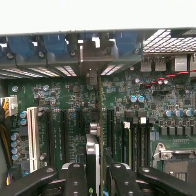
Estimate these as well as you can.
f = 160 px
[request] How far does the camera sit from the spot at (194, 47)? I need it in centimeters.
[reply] about 16.1 cm
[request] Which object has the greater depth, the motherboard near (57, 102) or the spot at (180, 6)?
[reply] the motherboard near (57, 102)
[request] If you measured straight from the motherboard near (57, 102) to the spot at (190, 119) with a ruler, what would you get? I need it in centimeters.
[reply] about 18.0 cm
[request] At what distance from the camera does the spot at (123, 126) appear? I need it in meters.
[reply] about 0.207 m
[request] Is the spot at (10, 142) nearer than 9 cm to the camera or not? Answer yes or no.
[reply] no
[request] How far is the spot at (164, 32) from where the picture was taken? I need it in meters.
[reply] about 0.114 m
